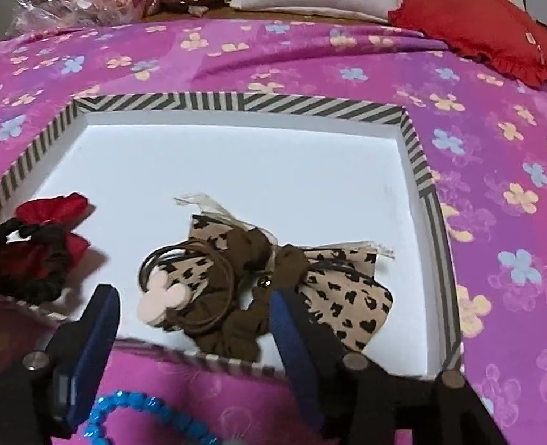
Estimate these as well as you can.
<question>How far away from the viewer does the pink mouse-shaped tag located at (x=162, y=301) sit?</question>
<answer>~18.0 cm</answer>
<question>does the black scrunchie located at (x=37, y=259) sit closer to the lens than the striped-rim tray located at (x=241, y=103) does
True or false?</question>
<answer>True</answer>
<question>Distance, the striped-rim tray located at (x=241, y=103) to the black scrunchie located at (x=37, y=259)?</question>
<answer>~21.0 cm</answer>
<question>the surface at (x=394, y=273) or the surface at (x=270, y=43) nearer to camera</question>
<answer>The surface at (x=394, y=273)</answer>
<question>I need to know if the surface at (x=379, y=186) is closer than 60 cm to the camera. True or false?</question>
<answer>True</answer>
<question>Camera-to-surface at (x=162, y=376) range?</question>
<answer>~16.8 cm</answer>
